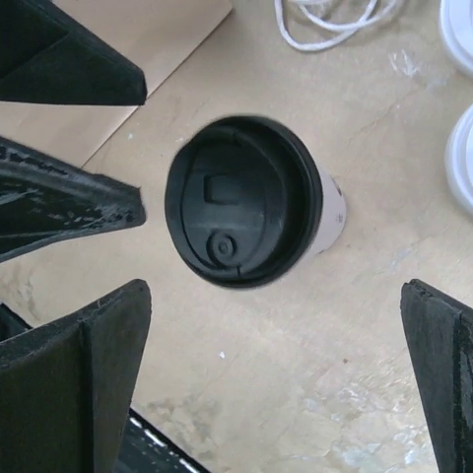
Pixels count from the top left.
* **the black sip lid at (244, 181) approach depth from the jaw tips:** 0.068 meters
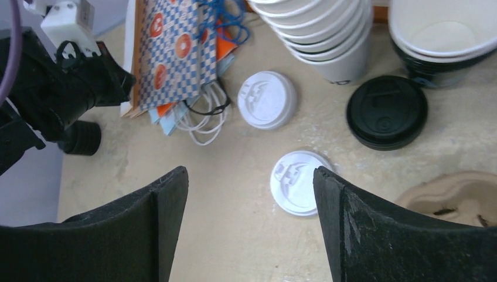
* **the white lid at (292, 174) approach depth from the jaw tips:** 0.105 meters
